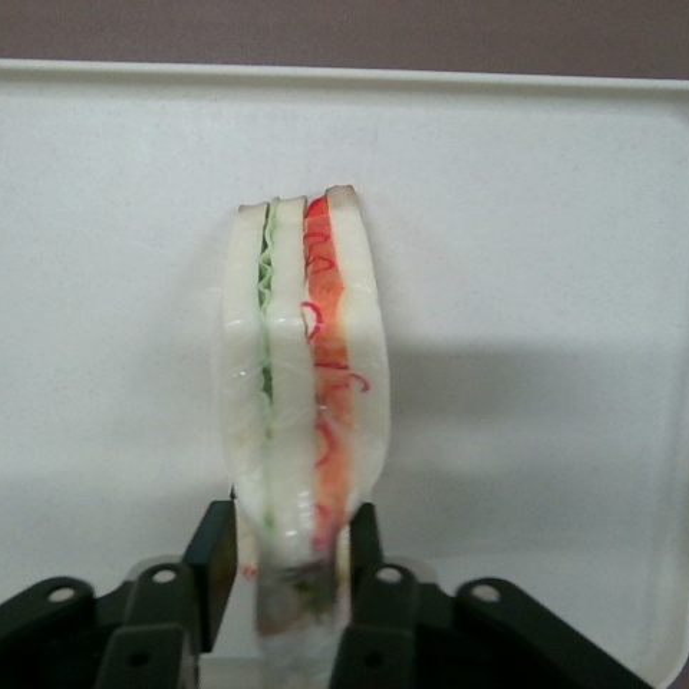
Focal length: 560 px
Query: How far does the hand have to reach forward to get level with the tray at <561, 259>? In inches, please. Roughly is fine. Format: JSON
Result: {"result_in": 3}
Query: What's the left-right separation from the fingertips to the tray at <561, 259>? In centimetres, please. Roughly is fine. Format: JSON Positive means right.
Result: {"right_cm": 10}
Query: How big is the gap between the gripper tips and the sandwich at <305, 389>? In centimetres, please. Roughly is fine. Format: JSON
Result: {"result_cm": 4}
